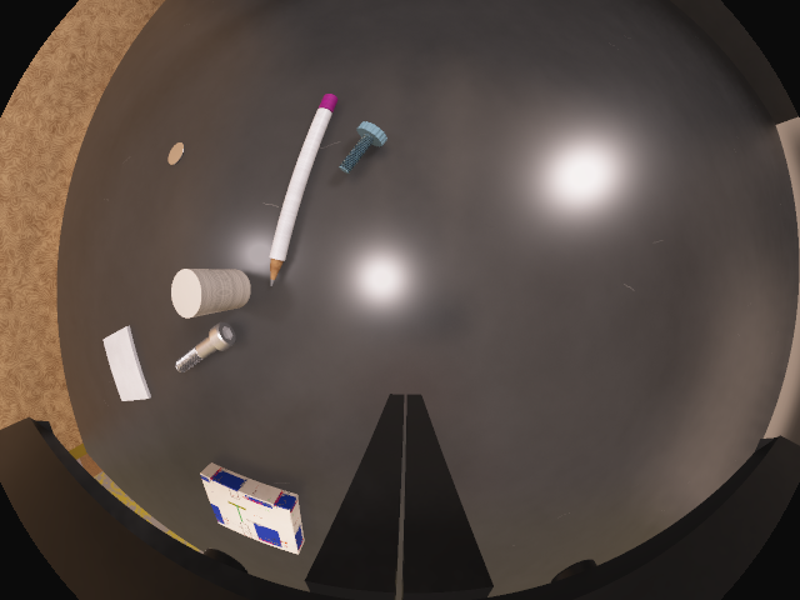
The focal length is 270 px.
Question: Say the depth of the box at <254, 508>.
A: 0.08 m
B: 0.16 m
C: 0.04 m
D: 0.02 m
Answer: B

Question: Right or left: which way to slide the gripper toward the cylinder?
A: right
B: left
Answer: B

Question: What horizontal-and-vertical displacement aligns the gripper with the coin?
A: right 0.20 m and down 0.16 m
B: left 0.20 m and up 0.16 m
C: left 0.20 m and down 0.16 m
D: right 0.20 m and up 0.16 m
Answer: B

